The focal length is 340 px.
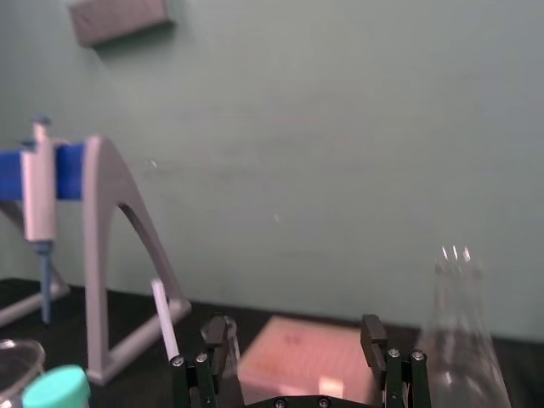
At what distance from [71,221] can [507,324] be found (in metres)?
1.146

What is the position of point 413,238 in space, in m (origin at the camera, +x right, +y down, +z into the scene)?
(0.265, 0.056, 0.641)

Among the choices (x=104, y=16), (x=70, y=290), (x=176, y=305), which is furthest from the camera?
(x=104, y=16)

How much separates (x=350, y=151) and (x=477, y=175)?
0.723 feet

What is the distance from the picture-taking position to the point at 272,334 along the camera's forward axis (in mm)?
350

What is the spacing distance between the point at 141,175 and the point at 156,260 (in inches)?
18.28

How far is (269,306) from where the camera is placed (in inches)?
32.57

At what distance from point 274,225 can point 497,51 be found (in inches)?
19.91

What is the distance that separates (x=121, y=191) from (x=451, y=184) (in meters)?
0.532

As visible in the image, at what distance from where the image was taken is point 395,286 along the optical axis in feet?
2.237

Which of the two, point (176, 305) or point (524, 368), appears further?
point (176, 305)

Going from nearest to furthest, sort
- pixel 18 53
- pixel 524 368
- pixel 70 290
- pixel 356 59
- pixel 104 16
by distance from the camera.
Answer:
pixel 524 368, pixel 356 59, pixel 70 290, pixel 104 16, pixel 18 53

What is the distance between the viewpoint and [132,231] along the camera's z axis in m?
0.929

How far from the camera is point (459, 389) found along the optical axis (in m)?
0.276

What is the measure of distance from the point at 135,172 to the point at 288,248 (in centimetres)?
45.2

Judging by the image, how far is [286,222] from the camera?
0.740 m

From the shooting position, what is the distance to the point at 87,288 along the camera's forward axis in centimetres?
38.1

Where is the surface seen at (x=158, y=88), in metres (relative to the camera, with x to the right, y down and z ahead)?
(-0.270, -0.279, 0.770)

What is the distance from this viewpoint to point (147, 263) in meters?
0.947

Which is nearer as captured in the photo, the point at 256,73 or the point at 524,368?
the point at 524,368

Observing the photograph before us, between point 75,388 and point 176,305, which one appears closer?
point 75,388

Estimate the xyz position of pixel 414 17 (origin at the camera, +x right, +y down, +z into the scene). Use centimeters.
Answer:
(22.6, -31.2, 53.9)

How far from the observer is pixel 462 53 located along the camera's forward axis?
52.7 cm
